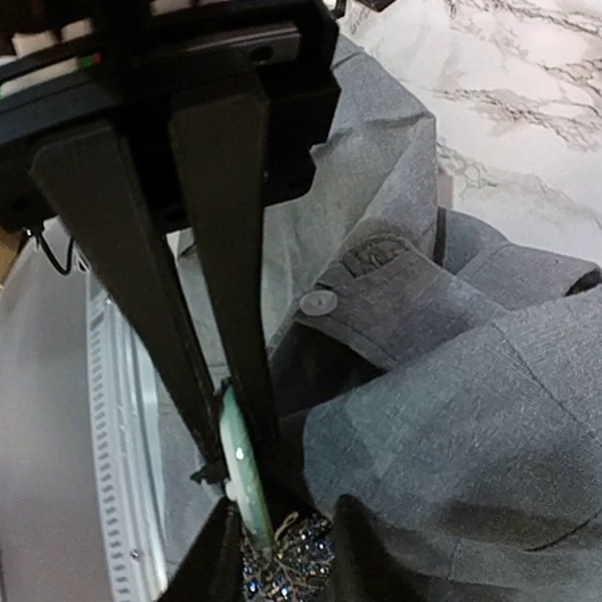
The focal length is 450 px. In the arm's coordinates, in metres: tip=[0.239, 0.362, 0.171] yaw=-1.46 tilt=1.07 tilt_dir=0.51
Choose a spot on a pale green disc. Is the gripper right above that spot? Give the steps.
Pale green disc: pixel (241, 463)
Where the gripper would land: (284, 514)
Error right in the image ≈ 0.002 m
Error up in the image ≈ 0.011 m
Image right, in the arm's axes = (cos(yaw), sin(yaw)) = (cos(-1.46), sin(-1.46)) = (0.111, -0.994)
Image up, in the arm's axes = (-sin(yaw), cos(yaw)) = (0.994, 0.111)
Move = error right × image right + error up × image up = 0.002 × (0.111, -0.994) + 0.011 × (0.994, 0.111) = (0.011, -0.001) m
New position = tip + move = (0.239, 0.362) + (0.011, -0.001) = (0.250, 0.361) m
Distance to move = √(0.011² + (-0.001)²) = 0.011 m
Lined up (within 0.02 m)? 0.011 < 0.02, so yes
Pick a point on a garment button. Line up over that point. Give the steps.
Garment button: pixel (318, 303)
Where the gripper would land: (284, 514)
Error right in the image ≈ 0.001 m
Error up in the image ≈ 0.060 m
Image right, in the arm's axes = (cos(yaw), sin(yaw)) = (cos(-1.46), sin(-1.46)) = (0.111, -0.994)
Image up, in the arm's axes = (-sin(yaw), cos(yaw)) = (0.994, 0.111)
Move = error right × image right + error up × image up = 0.001 × (0.111, -0.994) + 0.060 × (0.994, 0.111) = (0.060, 0.006) m
New position = tip + move = (0.239, 0.362) + (0.060, 0.006) = (0.299, 0.368) m
Distance to move = √(0.060² + 0.006²) = 0.060 m
Lined up before moving (within 0.02 m)? 0.060 ≥ 0.02, so no
